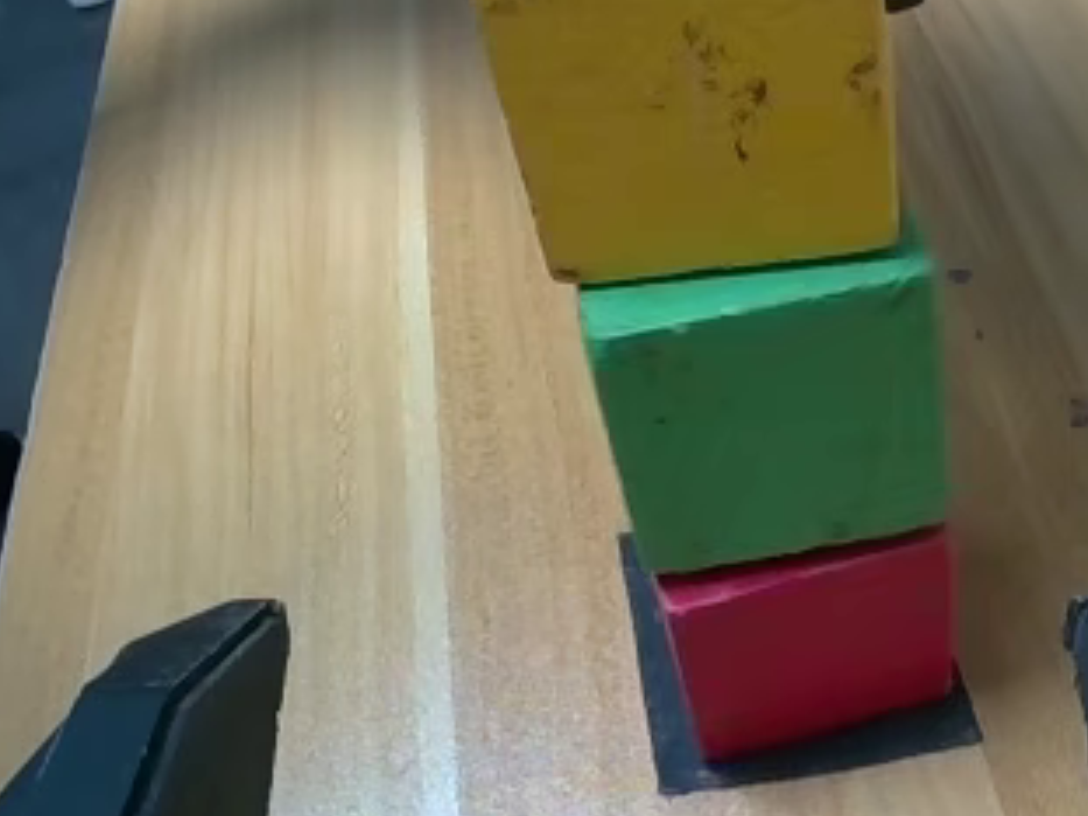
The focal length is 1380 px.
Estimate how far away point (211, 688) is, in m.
0.108
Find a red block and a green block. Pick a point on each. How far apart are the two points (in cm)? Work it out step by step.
Red block: at (816, 649), depth ≈ 19.8 cm
Green block: at (771, 408), depth ≈ 16.4 cm
Gap across the image ≈ 3.3 cm
Depth gap = 19.8 - 16.4 = 3.4 cm
Straight-line distance = sqrt(gap across the image^2 + depth gap^2) = sqrt(3.3^2 + 3.4^2) = 4.7 cm
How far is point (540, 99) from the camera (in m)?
0.147
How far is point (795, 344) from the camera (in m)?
0.158
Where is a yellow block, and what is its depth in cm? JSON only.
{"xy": [687, 22], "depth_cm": 13.9}
